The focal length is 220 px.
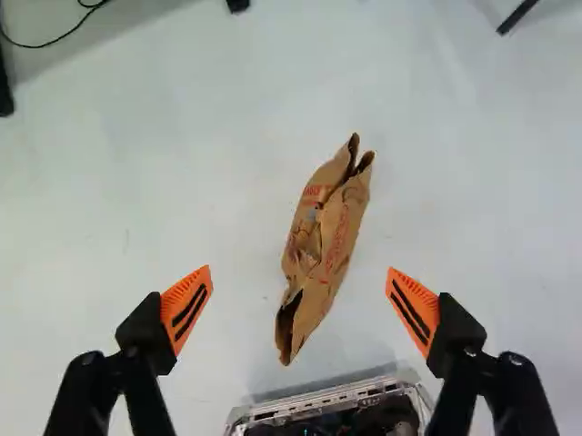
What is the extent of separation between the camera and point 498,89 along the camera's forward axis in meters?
0.64

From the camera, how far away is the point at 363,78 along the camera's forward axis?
0.65 m

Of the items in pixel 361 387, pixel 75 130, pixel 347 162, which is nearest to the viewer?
pixel 347 162

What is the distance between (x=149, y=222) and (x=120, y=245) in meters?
0.13

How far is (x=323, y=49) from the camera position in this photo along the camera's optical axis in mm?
647

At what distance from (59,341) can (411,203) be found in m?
1.26

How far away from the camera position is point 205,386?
27.57 inches

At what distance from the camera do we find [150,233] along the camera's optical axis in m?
0.69

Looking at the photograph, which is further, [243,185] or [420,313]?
[243,185]

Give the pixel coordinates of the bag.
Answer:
(337, 238)

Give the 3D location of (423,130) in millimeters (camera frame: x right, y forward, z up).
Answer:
(370, 647, 287)

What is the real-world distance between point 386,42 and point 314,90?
10.23 inches

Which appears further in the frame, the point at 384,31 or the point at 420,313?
the point at 384,31

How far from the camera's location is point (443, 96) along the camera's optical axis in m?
0.64

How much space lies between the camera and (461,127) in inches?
25.31

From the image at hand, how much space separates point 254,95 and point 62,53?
67.9 cm

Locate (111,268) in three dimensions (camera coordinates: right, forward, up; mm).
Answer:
(-614, 697, -138)

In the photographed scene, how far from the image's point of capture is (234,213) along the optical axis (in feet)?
2.22
